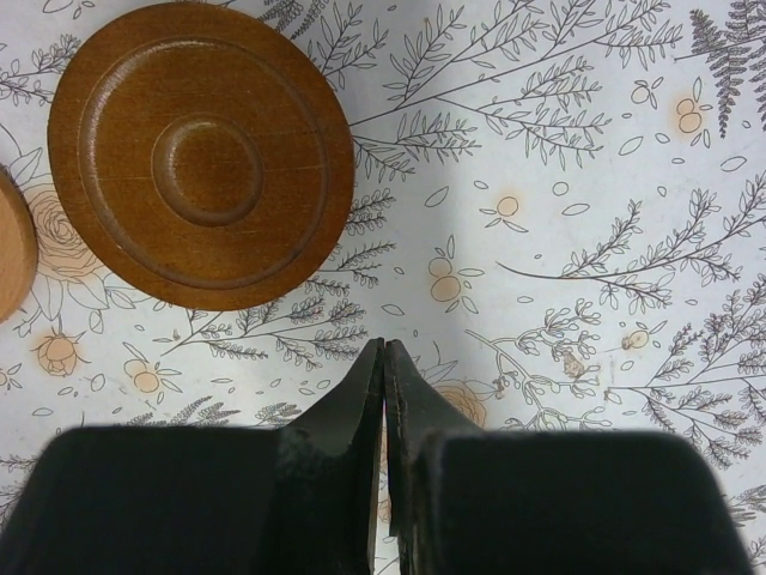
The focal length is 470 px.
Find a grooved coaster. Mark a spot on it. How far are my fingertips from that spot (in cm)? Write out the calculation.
Where the fingertips would meet: pixel (385, 351), depth ≈ 14.9 cm
Grooved coaster: pixel (200, 137), depth ≈ 17.0 cm
Forward = object depth - fingertip depth = 17.0 - 14.9 = 2.1 cm
Right of the fingertips ≈ -6.7 cm
Down from the fingertips ≈ -7.5 cm
Total distance = √(forward² + right² + down²) = √(2.1² + (-6.7)² + (-7.5)²) = 10.3 cm
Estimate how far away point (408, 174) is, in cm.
18.5
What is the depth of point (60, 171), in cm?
16.7
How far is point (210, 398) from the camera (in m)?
0.21
